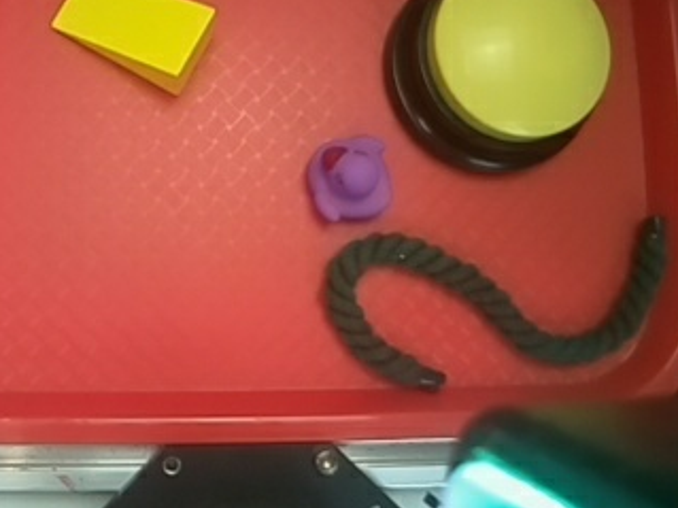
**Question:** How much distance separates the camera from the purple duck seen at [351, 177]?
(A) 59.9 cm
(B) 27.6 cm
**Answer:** B

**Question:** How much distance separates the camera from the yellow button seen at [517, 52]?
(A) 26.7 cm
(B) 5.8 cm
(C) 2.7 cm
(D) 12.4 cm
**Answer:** A

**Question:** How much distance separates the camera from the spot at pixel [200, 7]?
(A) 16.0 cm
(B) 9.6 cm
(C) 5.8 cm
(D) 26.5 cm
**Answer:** D

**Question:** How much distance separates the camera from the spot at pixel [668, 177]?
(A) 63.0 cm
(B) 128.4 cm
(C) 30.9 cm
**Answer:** C

